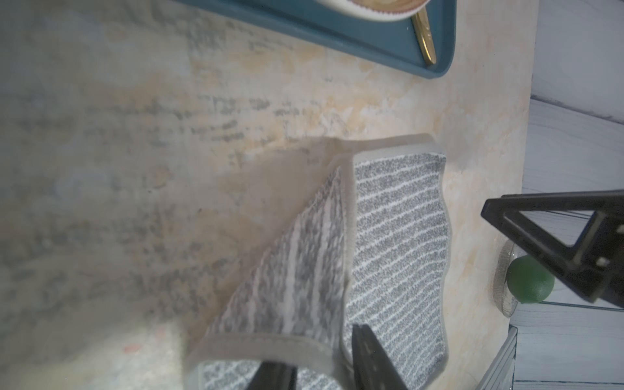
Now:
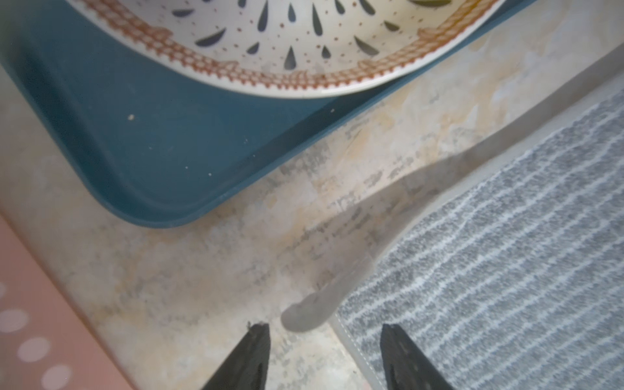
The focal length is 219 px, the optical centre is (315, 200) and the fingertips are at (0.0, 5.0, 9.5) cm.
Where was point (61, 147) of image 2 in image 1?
out of view
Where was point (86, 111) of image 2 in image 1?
out of view
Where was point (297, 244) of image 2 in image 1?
[134, 112]
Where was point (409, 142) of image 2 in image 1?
[300, 97]
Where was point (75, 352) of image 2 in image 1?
out of view
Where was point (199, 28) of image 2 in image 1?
out of view
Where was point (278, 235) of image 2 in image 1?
[106, 83]
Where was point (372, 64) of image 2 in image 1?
out of view
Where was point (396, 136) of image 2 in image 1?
[292, 82]
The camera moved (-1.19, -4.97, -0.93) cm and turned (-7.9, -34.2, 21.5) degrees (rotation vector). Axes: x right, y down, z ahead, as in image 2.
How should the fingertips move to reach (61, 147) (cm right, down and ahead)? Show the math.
Match in image 1: out of view, so can't triangulate
Estimated depth ≈ 9.4 cm
Right of the camera ≈ -11.0 cm
Down from the camera ≈ -2.1 cm
From the fingertips = (right, down, depth) − fingertips = (-11.0, -2.1, 9.4) − (0.0, 5.0, 9.5) = (-11.0, -7.1, -0.1) cm
If I closed now, would that point be between the fingertips? no
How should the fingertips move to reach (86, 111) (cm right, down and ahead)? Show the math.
Match in image 1: out of view, so can't triangulate
Estimated depth ≈ 10.3 cm
Right of the camera ≈ -10.8 cm
Down from the camera ≈ -4.0 cm
From the fingertips = (right, down, depth) − fingertips = (-10.8, -4.0, 10.3) − (0.0, 5.0, 9.5) = (-10.8, -9.0, 0.8) cm
If I closed now, would that point be between the fingertips? no
